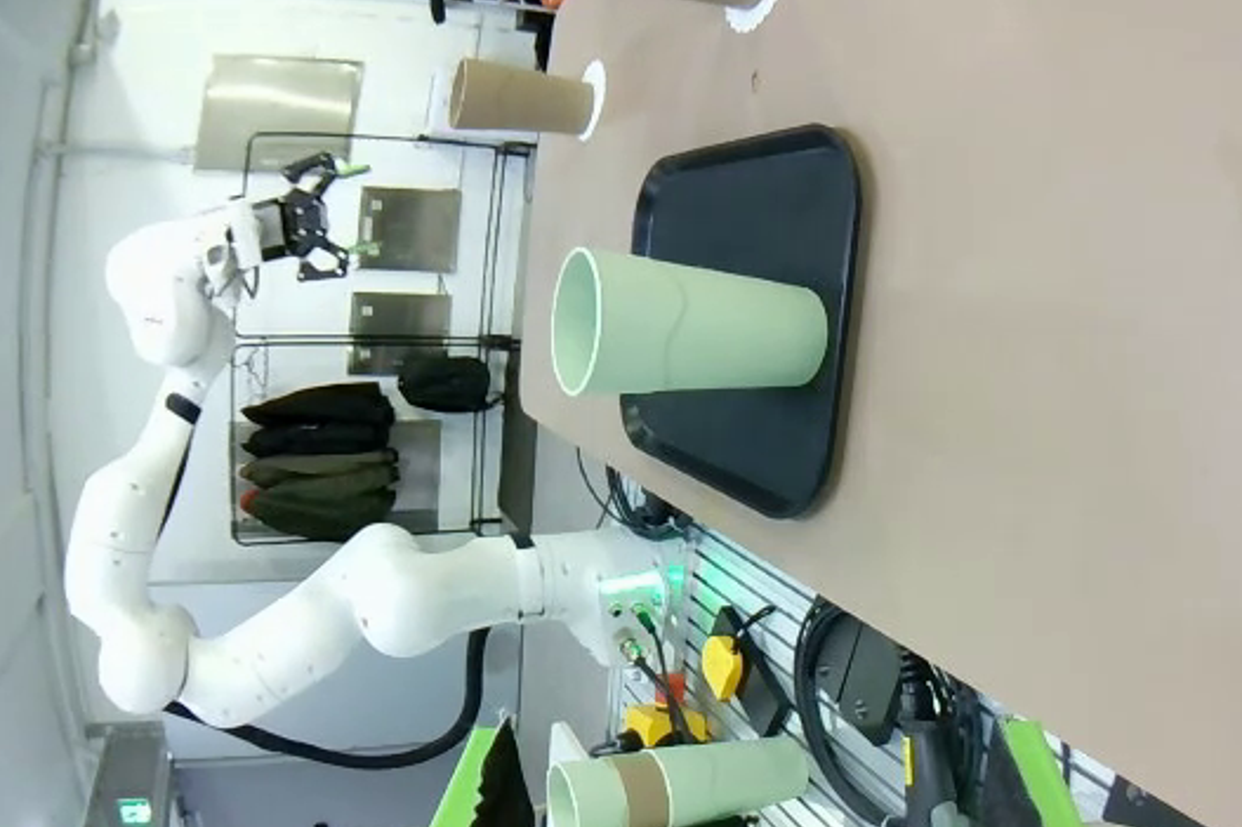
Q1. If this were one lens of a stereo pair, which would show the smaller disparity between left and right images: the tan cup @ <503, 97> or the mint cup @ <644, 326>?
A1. The tan cup

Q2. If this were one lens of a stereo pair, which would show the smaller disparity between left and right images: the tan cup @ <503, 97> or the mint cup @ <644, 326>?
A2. The tan cup

